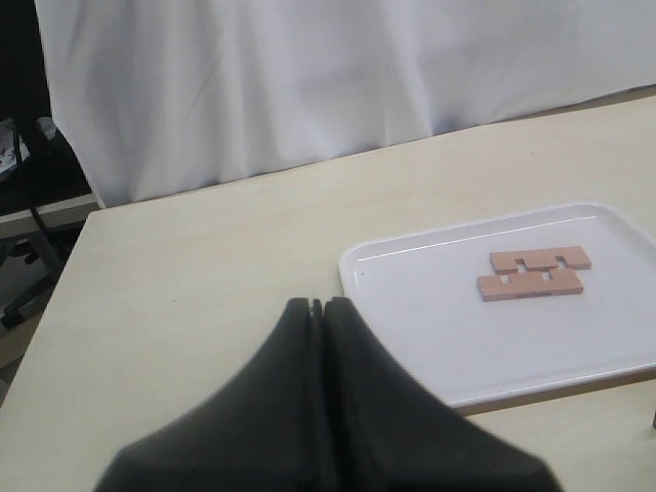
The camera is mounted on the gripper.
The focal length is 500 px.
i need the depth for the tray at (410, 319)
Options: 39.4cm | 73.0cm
39.4cm
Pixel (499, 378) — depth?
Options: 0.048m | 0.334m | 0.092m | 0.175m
0.334m
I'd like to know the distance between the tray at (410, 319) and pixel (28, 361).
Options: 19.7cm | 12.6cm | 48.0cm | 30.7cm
30.7cm
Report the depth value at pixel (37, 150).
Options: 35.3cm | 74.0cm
74.0cm
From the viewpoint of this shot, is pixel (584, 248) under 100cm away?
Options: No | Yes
Yes
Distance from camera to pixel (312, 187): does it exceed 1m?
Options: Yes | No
No
